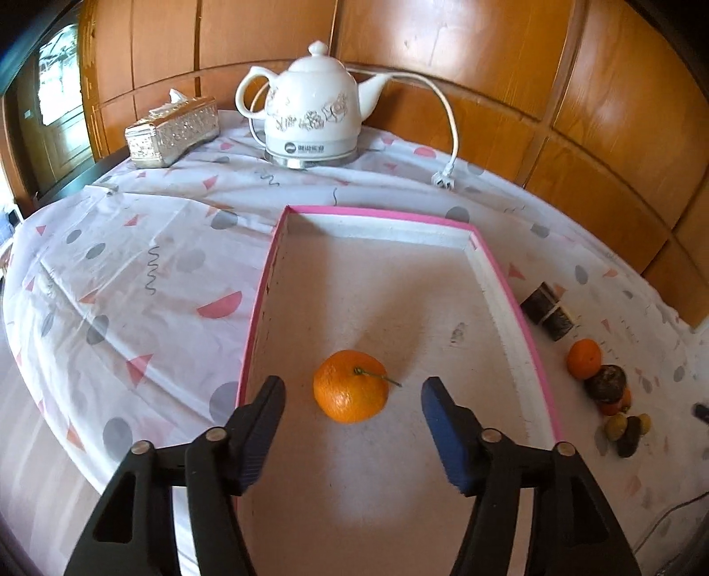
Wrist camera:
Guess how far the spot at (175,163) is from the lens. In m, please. 0.371m
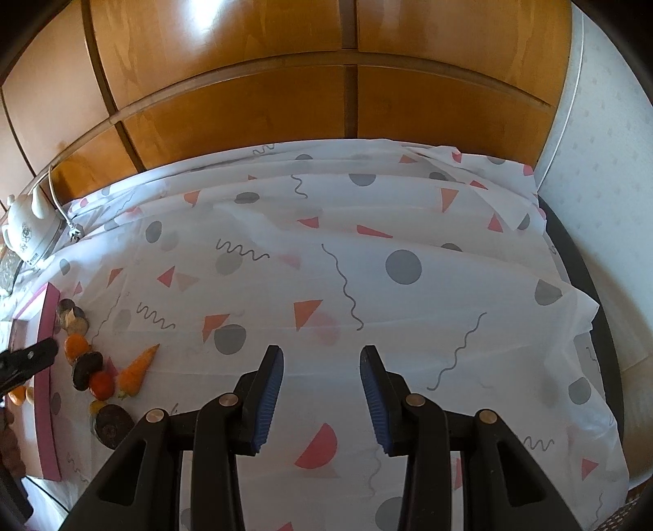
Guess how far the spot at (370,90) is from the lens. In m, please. 0.272m
